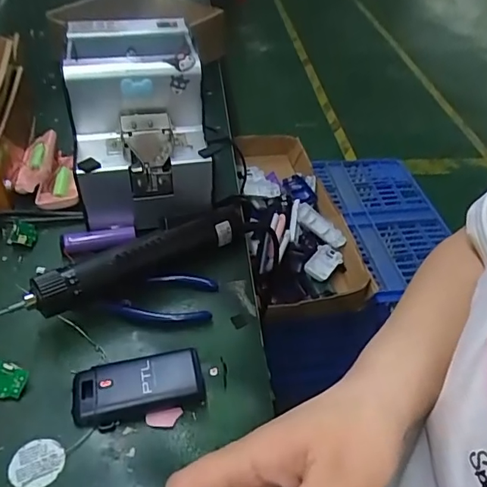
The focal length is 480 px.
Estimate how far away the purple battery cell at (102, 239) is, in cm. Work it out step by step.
Opposite edges: (61, 246), (135, 234)
True span ≈ 7.2 cm
Span in the image = √((135 − 61)² + (246 − 234)²) = 75 px
Depth = focal length × true span / span in the image = 480 × 7.2 / 75 = 46.1 cm
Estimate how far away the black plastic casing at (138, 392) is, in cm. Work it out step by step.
Opposite edges: (73, 401), (203, 376)
True span ≈ 9.8 cm
Span in the image = √((203 − 73)² + (401 − 376)²) = 132 px
Depth = focal length × true span / span in the image = 480 × 9.8 / 132 = 35.6 cm
